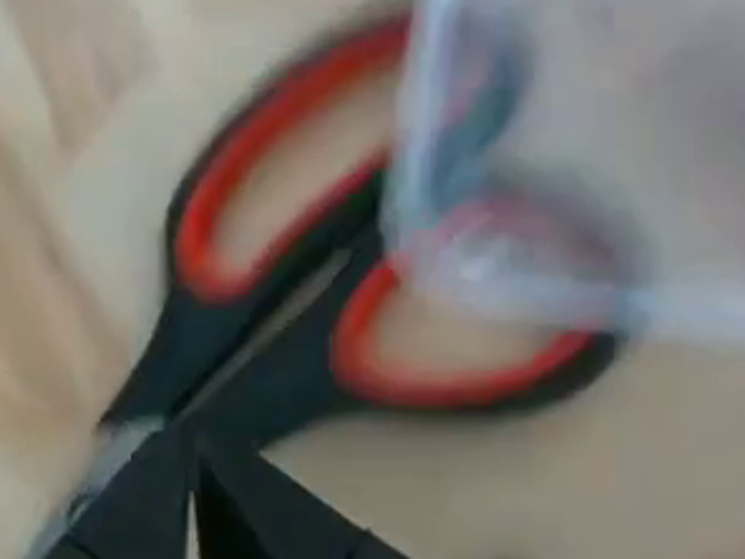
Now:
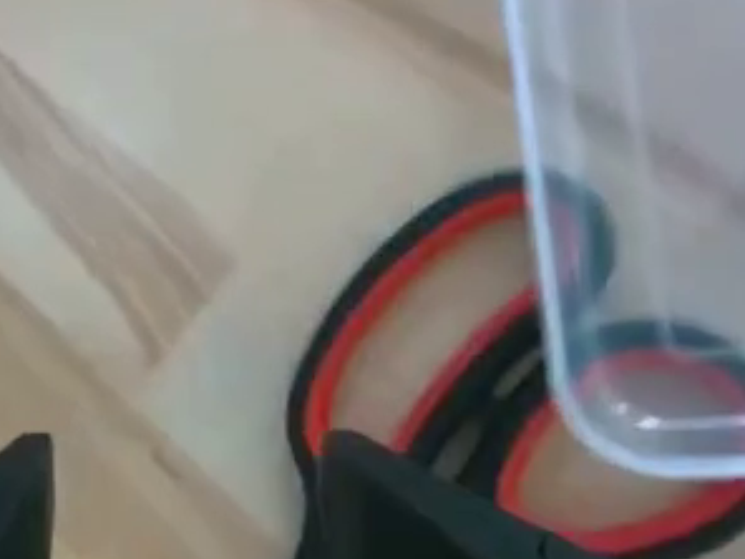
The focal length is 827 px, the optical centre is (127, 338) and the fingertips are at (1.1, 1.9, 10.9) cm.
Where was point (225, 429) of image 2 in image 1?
[109, 228]
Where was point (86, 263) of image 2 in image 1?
[25, 44]
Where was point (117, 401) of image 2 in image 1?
[22, 187]
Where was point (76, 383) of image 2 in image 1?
out of view
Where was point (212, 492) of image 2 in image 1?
[84, 286]
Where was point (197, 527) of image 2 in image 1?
[67, 318]
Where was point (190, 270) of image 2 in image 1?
[116, 66]
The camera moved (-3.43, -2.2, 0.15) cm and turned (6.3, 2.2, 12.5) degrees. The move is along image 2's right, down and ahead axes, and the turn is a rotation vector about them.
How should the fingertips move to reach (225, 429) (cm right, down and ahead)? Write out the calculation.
In image 1: (109, 228)
Lens distortion: small
With the camera's turn undone = (109, 228) rotated by (-6.3, -2.2, -12.5) degrees = (64, 329)
Disparity in x = 64 − 225 = -161 px
Pixels from centre = 64 − 127 = -63 px
Depth = (focal length × move right − pixels from centre × move ahead) / disparity = (827 × (-3.43) − (-63) × 0.15) / (-161) = (-2836.61 − (-9.45)) / (-161) = -2827.16 / (-161) = 17.6 cm
Right of the camera = (x − centre x) × depth / focal length = (225 − 127) × 17.6 / 827 = 2.1 cm
Down from the camera = (y − centre y) × depth / focal length = (429 − 338) × 17.6 / 827 = 1.9 cm
From the fingertips = (right, down, depth) − fingertips = (2.1, 1.9, 17.6) − (1.1, 1.9, 10.9) = (1.0, 0.0, 6.7) cm
Between the fingers? no
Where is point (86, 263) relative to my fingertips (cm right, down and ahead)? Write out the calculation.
In image 1: (25, 44)
Lens distortion: small
With the camera's turn undone = (25, 44) rotated by (-6.3, -2.2, -12.5) degrees = (-54, 172)
Disparity in x = -54 − 86 = -140 px
Pixels from centre = -54 − 127 = -181 px
Depth = (focal length × move right − pixels from centre × move ahead) / disparity = (827 × (-3.43) − (-181) × 0.15) / (-140) = (-2836.61 − (-27.15)) / (-140) = -2809.46 / (-140) = 20.1 cm
Right of the camera = (x − centre x) × depth / focal length = (86 − 127) × 20.1 / 827 = -1.0 cm
Down from the camera = (y − centre y) × depth / focal length = (263 − 338) × 20.1 / 827 = -1.8 cm
From the fingertips = (right, down, depth) − fingertips = (-1.0, -1.8, 20.1) − (1.1, 1.9, 10.9) = (-2.1, -3.7, 9.2) cm
Between the fingers? no
